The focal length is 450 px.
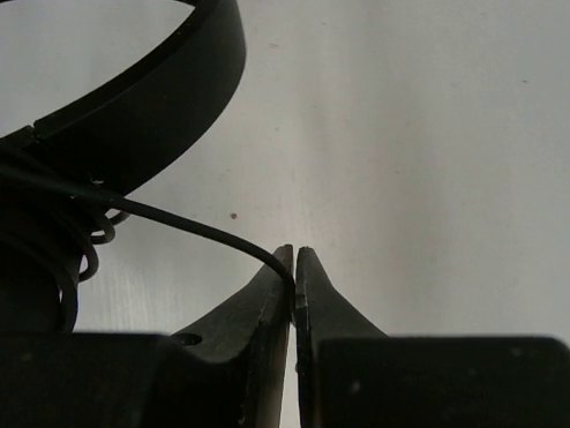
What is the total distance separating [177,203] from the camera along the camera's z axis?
336mm

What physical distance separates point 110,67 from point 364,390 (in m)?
0.359

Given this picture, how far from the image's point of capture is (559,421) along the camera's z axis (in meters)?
0.030

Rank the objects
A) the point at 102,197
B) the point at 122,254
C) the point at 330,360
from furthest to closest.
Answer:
the point at 122,254 > the point at 102,197 > the point at 330,360

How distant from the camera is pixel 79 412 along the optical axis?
0.104 ft

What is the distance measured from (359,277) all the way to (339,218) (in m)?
0.047

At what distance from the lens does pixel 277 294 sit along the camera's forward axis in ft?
0.338

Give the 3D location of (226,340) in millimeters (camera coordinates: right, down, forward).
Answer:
(-10, 21, 75)

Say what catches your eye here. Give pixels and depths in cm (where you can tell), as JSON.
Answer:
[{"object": "thin black cord", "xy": [194, 228]}, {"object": "earcups", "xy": [4, 261], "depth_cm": 10.4}]

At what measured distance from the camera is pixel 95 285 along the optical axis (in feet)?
1.073

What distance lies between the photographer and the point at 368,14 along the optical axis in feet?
1.181

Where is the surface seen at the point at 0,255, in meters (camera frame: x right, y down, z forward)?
(-0.063, 0.009, 0.103)

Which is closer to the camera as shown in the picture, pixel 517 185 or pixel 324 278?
pixel 324 278

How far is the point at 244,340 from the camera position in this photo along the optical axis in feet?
0.244

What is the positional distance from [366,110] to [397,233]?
0.100 meters

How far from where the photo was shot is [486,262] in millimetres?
349

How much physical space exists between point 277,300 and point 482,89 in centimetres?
33.2

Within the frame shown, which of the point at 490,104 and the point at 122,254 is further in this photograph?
the point at 490,104
